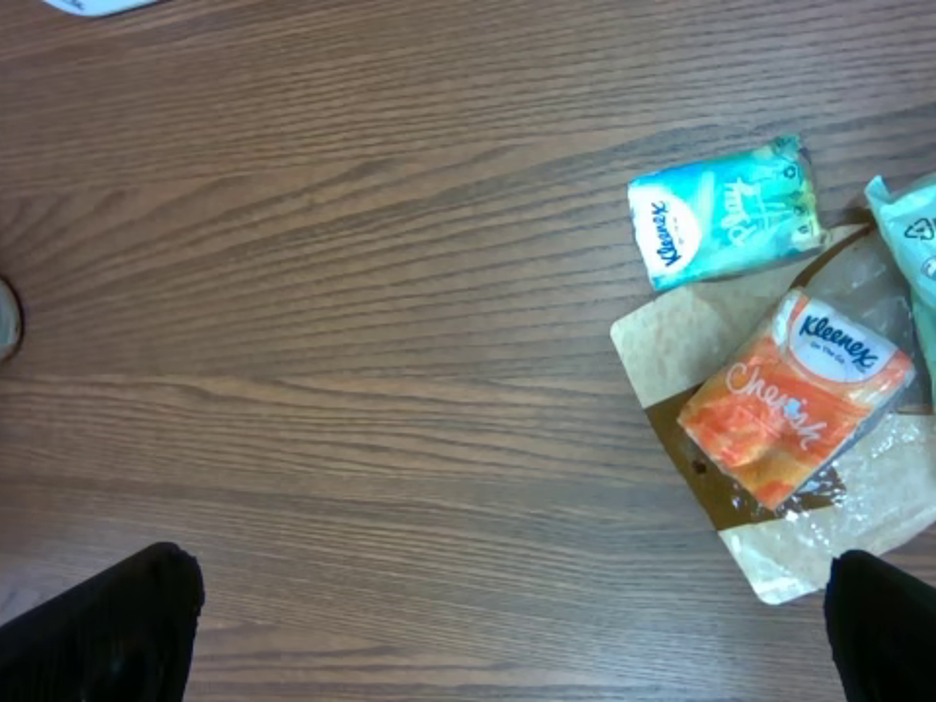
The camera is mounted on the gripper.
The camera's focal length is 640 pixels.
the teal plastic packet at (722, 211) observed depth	0.26 m
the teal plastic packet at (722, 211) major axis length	0.07 m
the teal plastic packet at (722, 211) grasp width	0.05 m
